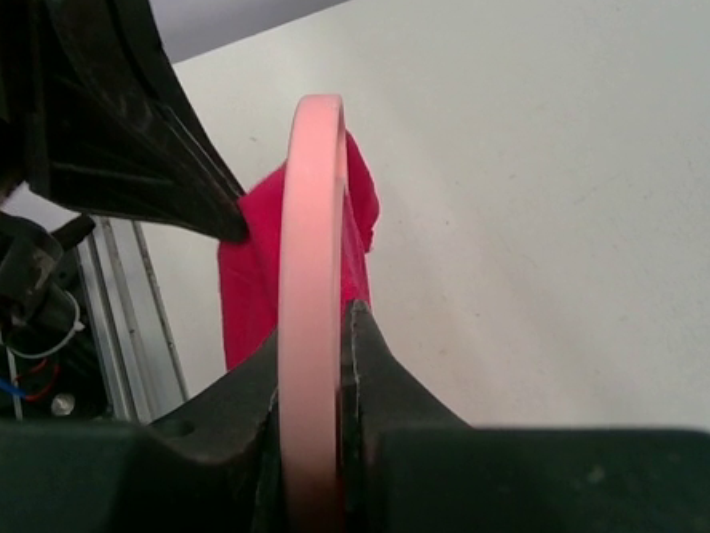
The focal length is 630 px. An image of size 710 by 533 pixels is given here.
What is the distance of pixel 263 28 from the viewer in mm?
780

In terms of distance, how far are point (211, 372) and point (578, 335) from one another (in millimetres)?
304

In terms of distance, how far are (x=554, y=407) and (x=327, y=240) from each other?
447 millimetres

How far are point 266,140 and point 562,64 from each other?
12.88 inches

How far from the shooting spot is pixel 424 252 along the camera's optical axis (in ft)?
1.86

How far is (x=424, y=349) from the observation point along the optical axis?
51.9 cm

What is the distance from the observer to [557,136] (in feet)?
2.02

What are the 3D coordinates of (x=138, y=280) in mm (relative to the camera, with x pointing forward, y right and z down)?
(589, -204, 13)

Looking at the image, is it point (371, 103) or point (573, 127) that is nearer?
point (573, 127)

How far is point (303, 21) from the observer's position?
0.75 meters

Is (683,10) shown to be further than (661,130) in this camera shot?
Yes

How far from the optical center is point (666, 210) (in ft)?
1.83

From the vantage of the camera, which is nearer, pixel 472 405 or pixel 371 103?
pixel 472 405

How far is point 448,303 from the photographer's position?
1.763 ft

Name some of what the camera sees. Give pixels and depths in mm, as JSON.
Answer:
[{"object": "hook", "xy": [315, 220], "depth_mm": 81}, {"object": "t-shirt", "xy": [245, 276], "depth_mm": 262}]

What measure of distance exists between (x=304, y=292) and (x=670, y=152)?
0.61m

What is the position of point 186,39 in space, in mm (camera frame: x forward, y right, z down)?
(749, -205, -275)

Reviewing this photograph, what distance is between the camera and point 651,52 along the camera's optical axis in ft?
2.16
